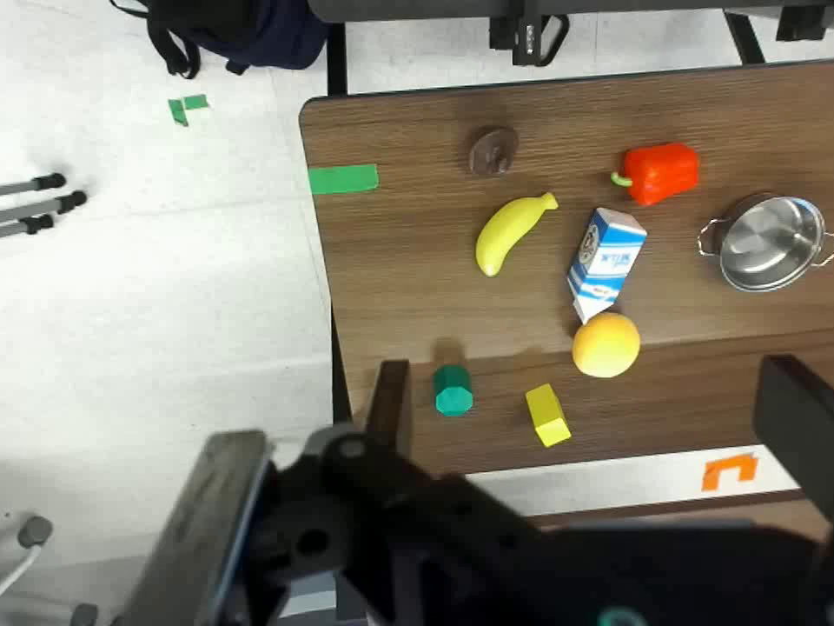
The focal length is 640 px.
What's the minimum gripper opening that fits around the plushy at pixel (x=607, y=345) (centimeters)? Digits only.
7.1
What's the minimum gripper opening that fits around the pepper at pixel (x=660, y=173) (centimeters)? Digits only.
5.0
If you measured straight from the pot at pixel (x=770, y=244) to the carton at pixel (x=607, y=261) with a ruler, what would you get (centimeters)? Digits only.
17.4
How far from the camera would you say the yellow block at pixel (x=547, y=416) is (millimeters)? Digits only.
701
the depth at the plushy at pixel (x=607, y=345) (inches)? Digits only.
26.2
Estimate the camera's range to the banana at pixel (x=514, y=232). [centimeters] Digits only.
59.8
